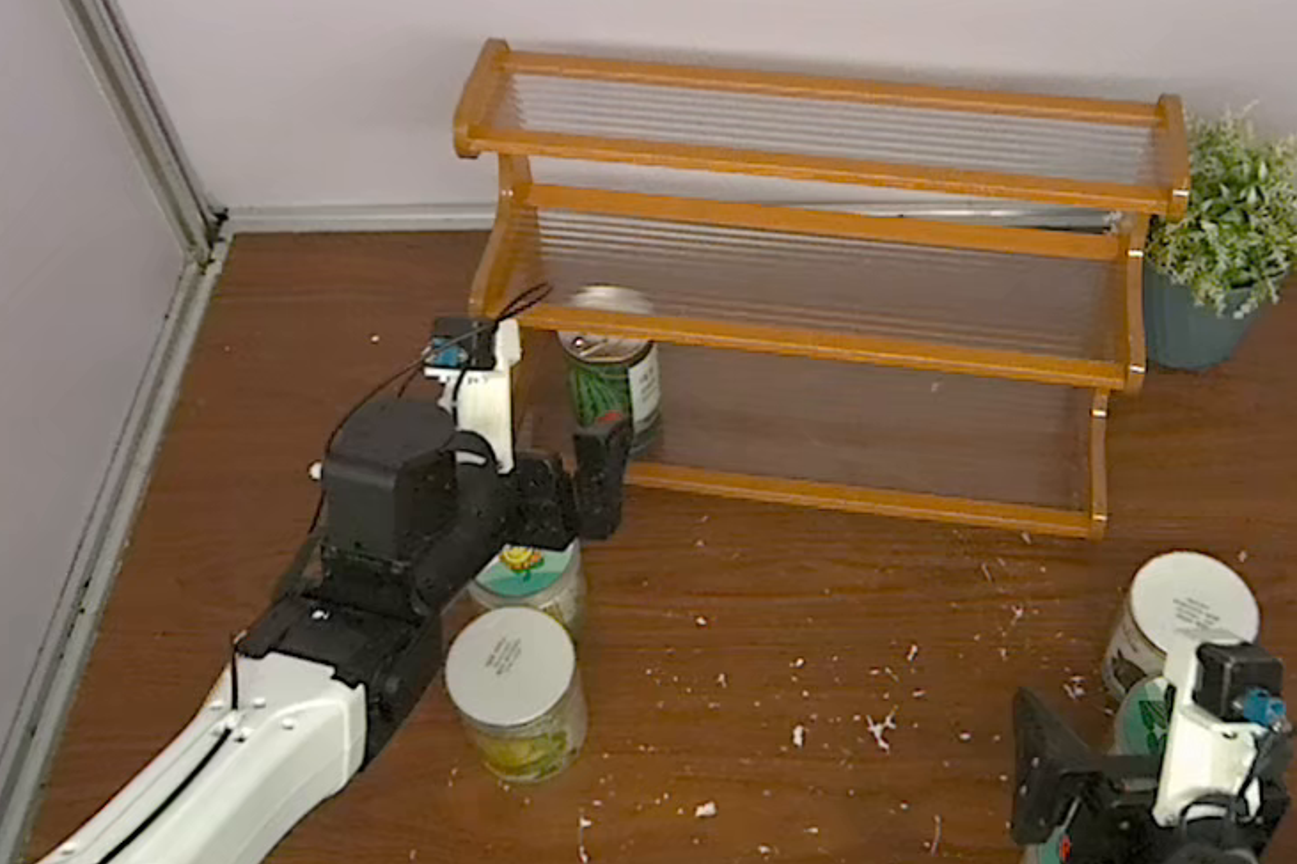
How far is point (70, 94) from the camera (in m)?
1.085
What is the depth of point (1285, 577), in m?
0.987
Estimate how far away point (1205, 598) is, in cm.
86.5
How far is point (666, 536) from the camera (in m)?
1.021
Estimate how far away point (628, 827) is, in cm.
87.1
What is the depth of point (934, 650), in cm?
94.9
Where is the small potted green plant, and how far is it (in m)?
(1258, 227), 0.981 m
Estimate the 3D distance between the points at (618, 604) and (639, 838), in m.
0.173
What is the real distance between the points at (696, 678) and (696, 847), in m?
0.120
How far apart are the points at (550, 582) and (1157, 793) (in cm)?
44.1
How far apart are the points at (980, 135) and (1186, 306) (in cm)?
26.0
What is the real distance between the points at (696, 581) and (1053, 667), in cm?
27.4
